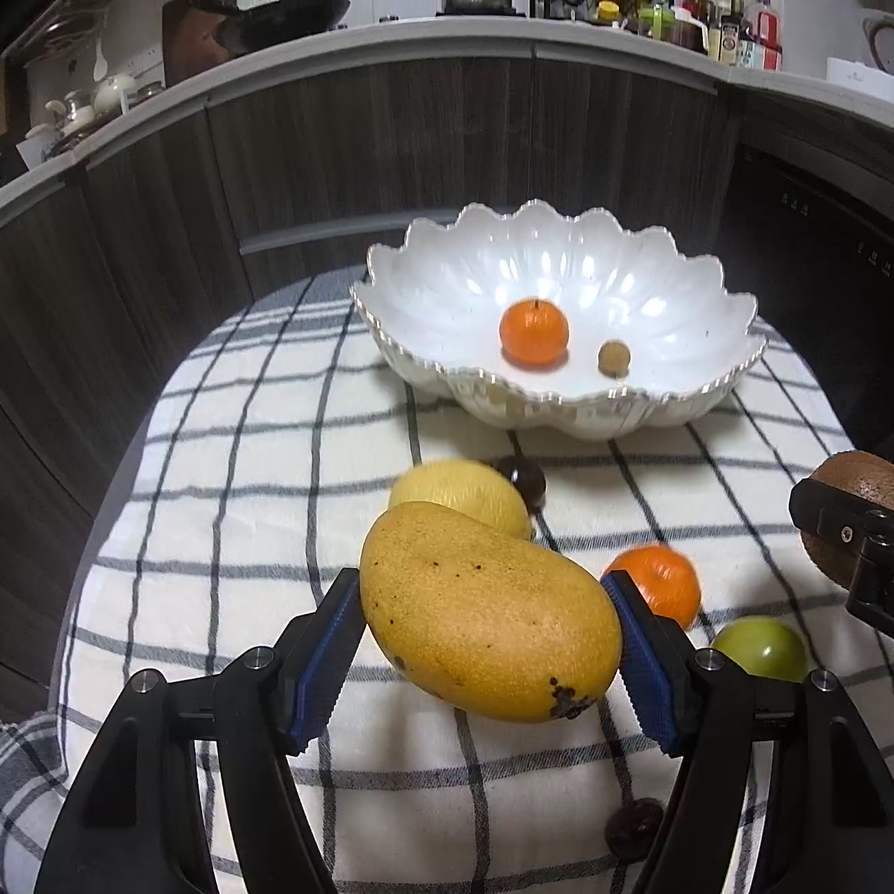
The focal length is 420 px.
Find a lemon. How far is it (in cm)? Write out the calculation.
Pixel: (467, 485)
Edges: (400, 477), (525, 506)
Span in the image = √((525 - 400)² + (506 - 477)²) = 128 px
Physical span ≈ 5.4 cm
Distance = focal length × physical span / span in the image = 420 × 5.4 / 128 = 17.7 cm
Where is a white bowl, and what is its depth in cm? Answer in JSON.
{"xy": [432, 299], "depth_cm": 32.1}
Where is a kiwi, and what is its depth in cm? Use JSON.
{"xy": [833, 563], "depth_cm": 11.2}
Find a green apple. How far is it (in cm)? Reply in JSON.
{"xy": [765, 647], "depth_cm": 12.7}
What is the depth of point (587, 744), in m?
0.145
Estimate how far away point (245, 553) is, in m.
0.200
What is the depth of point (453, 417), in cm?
26.7
